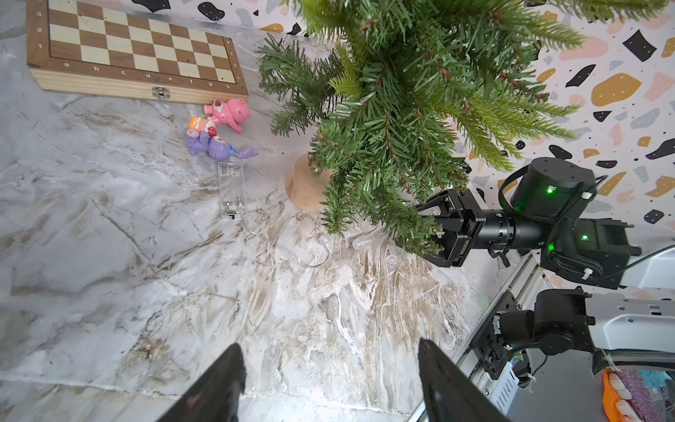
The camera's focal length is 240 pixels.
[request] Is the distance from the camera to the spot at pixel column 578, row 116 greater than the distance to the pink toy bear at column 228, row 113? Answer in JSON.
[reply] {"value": true}
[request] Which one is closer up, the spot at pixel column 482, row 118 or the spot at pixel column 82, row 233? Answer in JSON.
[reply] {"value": "spot at pixel column 482, row 118"}
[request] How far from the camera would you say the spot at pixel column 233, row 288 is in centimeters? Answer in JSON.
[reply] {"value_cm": 29.6}
